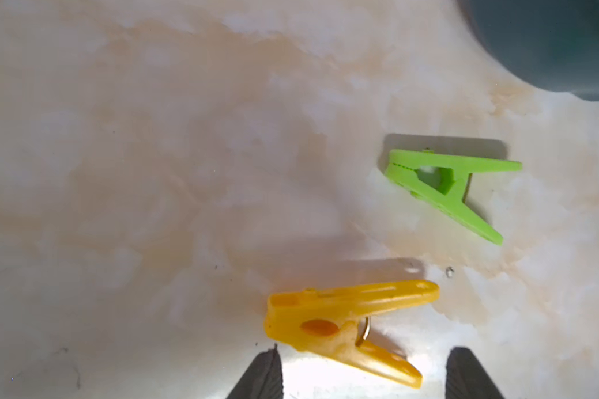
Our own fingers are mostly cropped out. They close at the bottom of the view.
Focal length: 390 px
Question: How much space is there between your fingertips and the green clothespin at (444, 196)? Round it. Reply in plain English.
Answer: Straight-line range from the fingertips to the green clothespin at (444, 196): 6 centimetres.

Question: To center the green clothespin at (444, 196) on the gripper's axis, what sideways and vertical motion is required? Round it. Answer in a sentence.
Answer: Aligning the claw with the green clothespin at (444, 196) in the gripper's frame takes 3 centimetres to the right and 2 centimetres up.

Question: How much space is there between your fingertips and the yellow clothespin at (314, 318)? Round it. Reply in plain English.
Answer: Straight-line range from the fingertips to the yellow clothespin at (314, 318): 2 centimetres.

